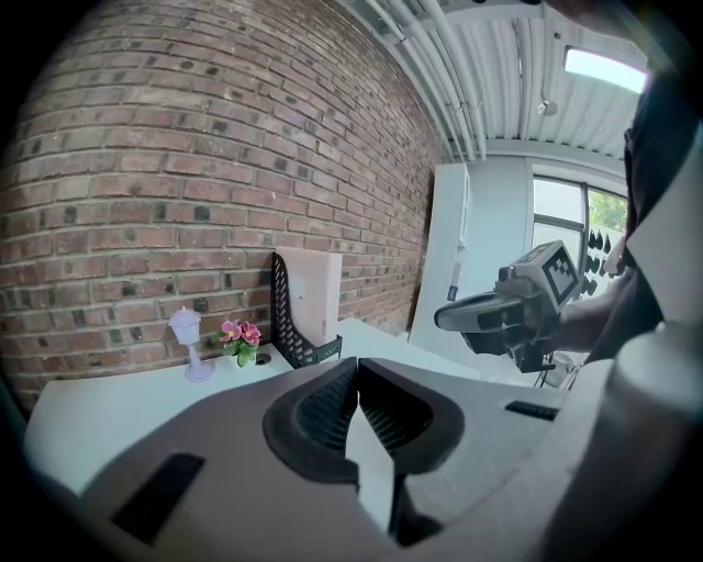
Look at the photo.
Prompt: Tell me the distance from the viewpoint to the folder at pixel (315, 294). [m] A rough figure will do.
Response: Estimated at 0.36 m.

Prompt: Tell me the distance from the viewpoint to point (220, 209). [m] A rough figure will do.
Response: Estimated at 0.34 m.

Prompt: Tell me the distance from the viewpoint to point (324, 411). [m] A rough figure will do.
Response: Estimated at 0.07 m.

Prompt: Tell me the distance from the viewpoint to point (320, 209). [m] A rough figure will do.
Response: Estimated at 0.57 m.

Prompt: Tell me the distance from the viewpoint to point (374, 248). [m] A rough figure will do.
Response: Estimated at 0.86 m.

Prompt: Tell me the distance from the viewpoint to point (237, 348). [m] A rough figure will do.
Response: Estimated at 0.32 m.

